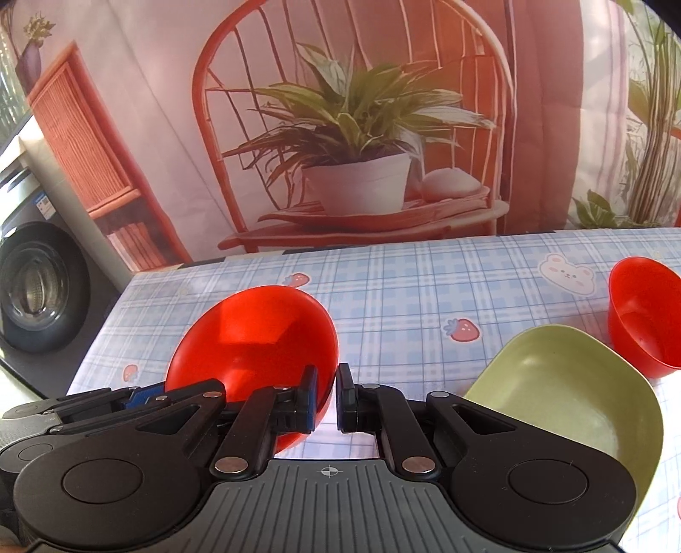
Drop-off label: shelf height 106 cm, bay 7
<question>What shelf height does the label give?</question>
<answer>106 cm</answer>
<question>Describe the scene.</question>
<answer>A black gripper reaches over a table covered with a blue-and-white checked cloth, where there are two red dishes and a green one. Behind the table is a backdrop picturing a potted plant on a chair, and a front-loading washing machine stands to the left.</answer>
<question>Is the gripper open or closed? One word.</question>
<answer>Closed</answer>
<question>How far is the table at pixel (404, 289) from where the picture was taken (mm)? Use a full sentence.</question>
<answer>Seen from the camera, the table at pixel (404, 289) lies at a depth of 301 mm.</answer>
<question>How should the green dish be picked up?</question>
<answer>Grip it gently by the rim.</answer>
